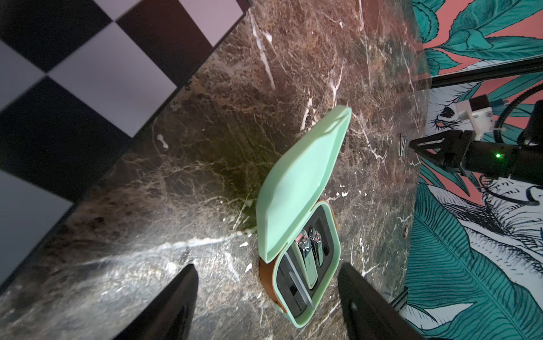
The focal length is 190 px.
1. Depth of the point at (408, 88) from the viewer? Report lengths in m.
The point at (408, 88) sits about 0.497 m away.
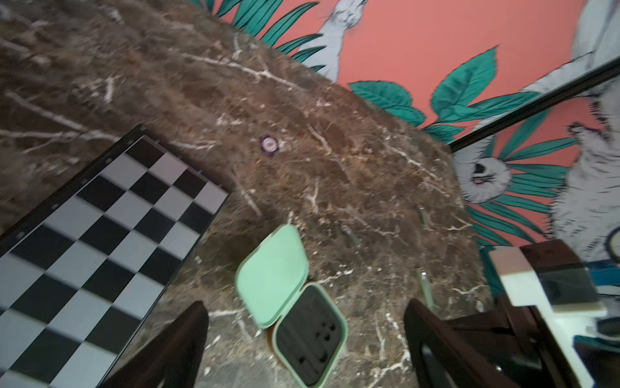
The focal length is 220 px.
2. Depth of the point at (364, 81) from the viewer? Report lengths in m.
The point at (364, 81) sits about 0.632 m away.
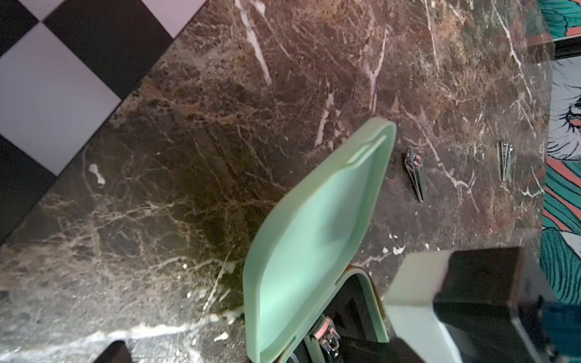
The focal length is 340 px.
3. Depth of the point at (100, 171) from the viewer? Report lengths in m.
The point at (100, 171) sits about 0.134 m away.
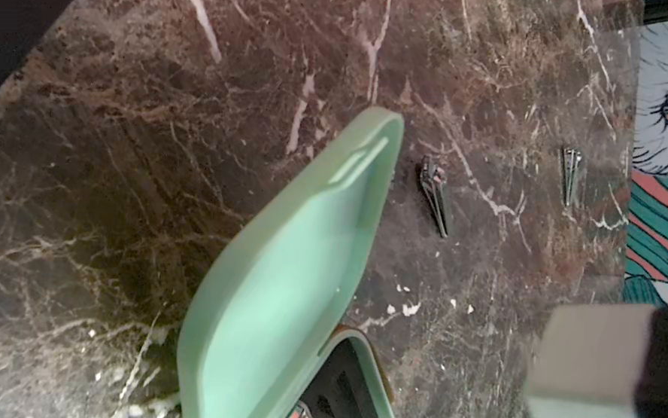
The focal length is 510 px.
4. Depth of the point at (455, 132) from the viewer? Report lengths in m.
The point at (455, 132) sits about 0.372 m away.
